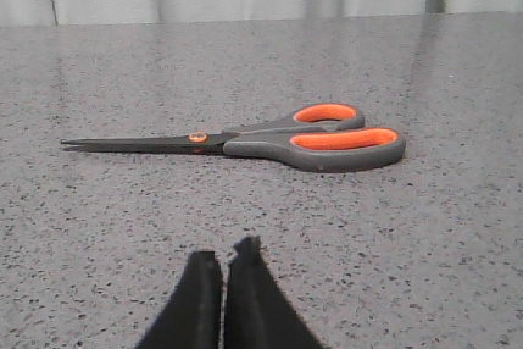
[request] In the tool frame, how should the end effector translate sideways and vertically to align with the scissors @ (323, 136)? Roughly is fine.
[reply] 6 cm to the right; 6 cm down
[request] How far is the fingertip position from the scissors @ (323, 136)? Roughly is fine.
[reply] about 24 cm
